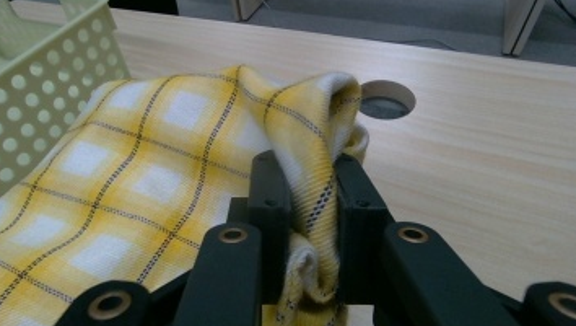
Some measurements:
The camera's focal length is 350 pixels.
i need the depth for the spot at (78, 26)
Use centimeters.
The spot at (78, 26) appears at a camera distance of 24.9 cm.
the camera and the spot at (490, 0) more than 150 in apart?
no
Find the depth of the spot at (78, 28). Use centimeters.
The spot at (78, 28) lies at roughly 24.9 cm from the camera.
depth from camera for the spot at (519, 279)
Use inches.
The camera is separated from the spot at (519, 279) by 7.6 in.
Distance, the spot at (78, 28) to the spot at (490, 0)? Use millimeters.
A straight line from the spot at (78, 28) to the spot at (490, 0) would be 1997 mm long.
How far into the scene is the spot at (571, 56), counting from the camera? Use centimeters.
Looking through the camera, the spot at (571, 56) is about 142.5 cm away.
